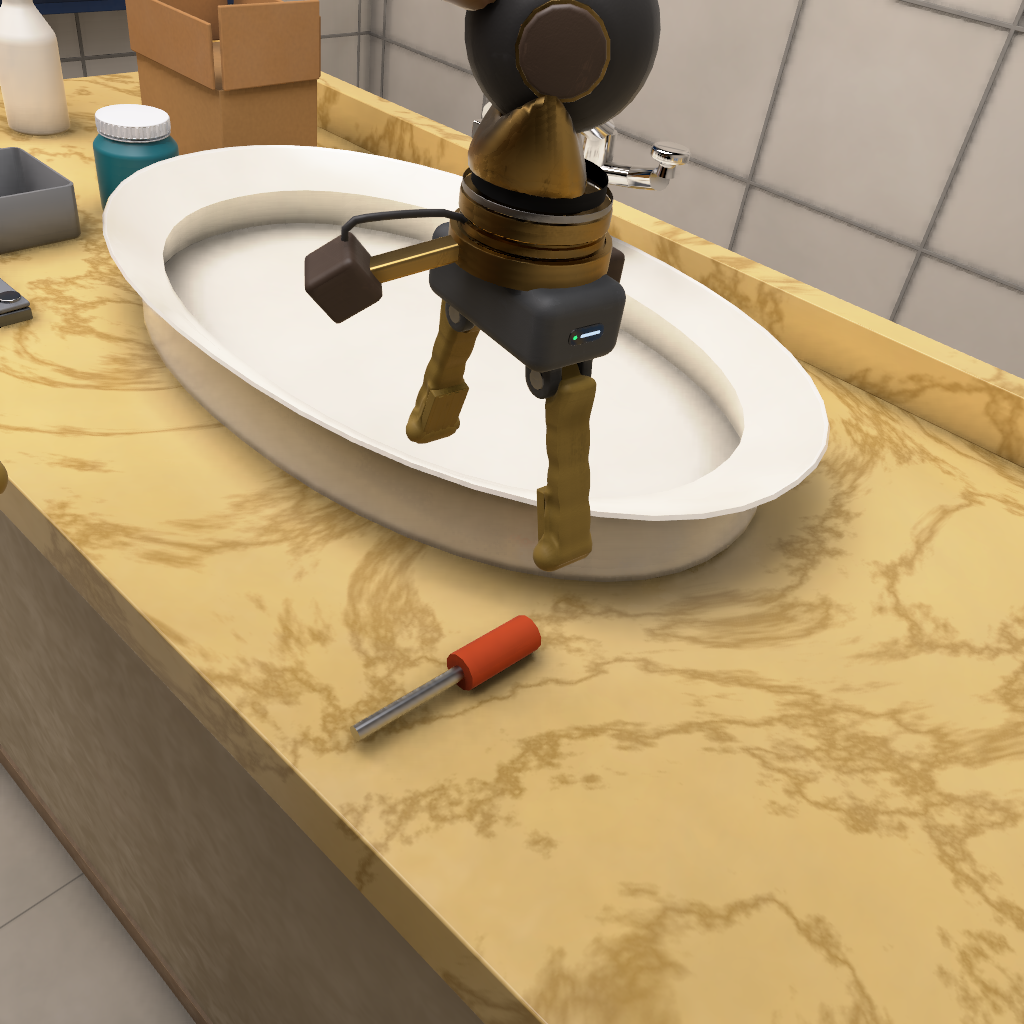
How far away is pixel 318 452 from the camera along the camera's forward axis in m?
0.727

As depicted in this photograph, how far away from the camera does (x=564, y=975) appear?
1.534 feet

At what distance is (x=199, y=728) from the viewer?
2.479 ft

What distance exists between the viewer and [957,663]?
2.232ft

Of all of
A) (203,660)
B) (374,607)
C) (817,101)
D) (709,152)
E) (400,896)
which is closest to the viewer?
(400,896)

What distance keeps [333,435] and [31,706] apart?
723 mm

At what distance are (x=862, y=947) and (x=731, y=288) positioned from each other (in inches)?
28.67

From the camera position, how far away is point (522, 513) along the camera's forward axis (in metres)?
0.680

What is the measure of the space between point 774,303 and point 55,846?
4.152 ft

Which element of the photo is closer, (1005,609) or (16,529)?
(1005,609)

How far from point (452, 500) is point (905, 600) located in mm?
359

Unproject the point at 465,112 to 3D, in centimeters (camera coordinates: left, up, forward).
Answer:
(11.9, 101.9, 239.3)

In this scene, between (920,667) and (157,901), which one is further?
(157,901)

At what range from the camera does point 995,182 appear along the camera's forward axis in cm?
163.4

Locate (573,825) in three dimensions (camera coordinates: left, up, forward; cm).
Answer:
(-3.5, -17.9, 53.5)

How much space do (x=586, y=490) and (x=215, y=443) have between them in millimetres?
440

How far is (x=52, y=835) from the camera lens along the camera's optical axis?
4.632 feet

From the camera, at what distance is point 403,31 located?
242.8 cm

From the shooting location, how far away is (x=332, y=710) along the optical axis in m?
0.576

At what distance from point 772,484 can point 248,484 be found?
399 mm

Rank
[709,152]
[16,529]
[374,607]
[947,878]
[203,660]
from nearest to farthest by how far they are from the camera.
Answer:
[947,878] → [203,660] → [374,607] → [16,529] → [709,152]

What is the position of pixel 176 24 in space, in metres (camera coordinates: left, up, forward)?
(0.382, 0.555, 1.070)

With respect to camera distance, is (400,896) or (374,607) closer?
(400,896)
